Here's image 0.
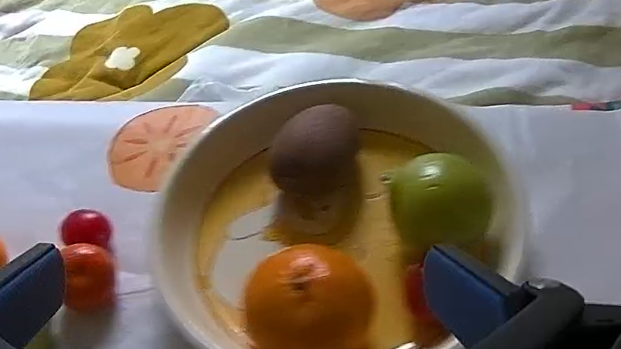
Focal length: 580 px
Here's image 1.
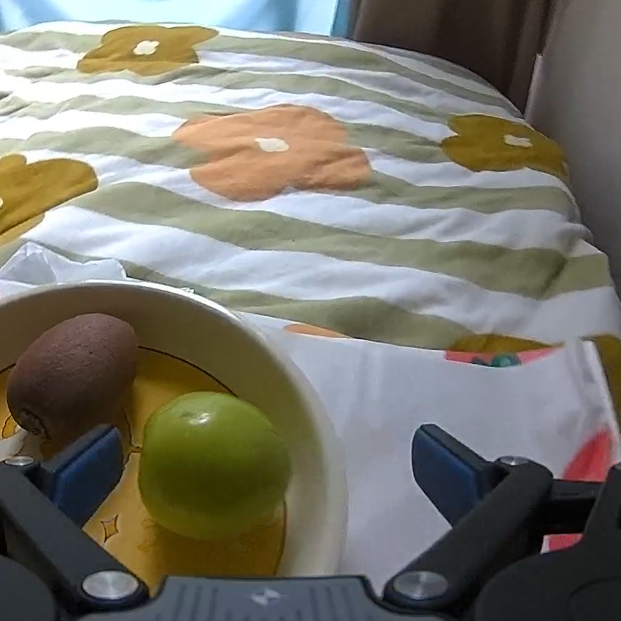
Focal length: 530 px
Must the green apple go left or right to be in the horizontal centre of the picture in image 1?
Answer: right
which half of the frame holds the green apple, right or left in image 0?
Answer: right
